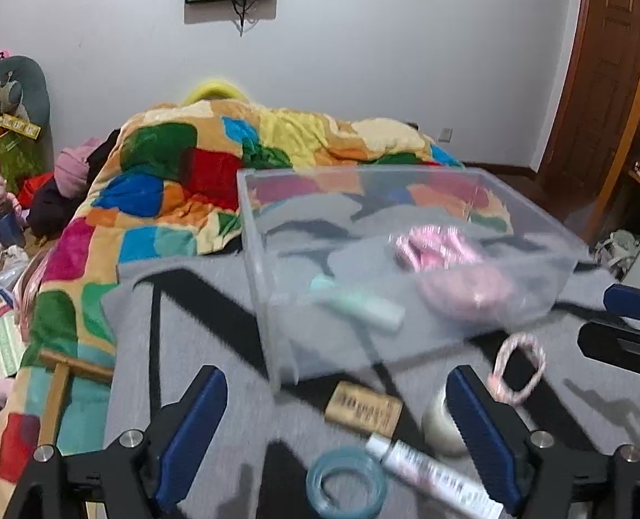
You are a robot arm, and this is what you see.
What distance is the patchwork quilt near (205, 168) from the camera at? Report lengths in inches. Looks like 24.8 inches.
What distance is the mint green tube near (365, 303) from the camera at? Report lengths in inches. Looks like 6.7 inches.
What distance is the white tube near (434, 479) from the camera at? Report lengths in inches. Looks like 5.4 inches.
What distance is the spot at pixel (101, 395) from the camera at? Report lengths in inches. Looks like 11.5 inches.
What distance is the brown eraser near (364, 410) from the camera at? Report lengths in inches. Looks like 6.8 inches.
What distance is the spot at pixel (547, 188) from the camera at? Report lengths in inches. Looks like 80.3 inches.
